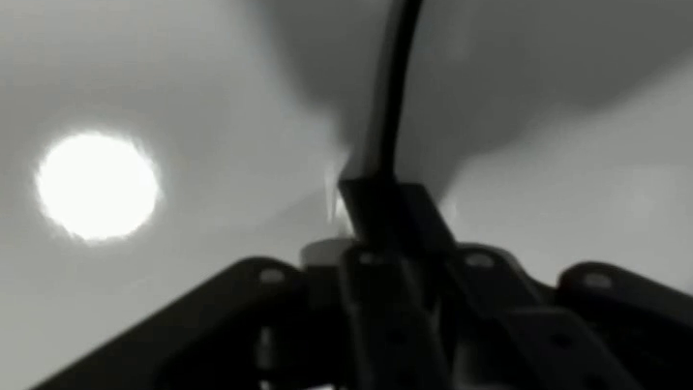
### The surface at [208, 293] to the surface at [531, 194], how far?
0.101 m

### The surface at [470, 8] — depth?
0.156 m

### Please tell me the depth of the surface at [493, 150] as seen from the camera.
0.178 m

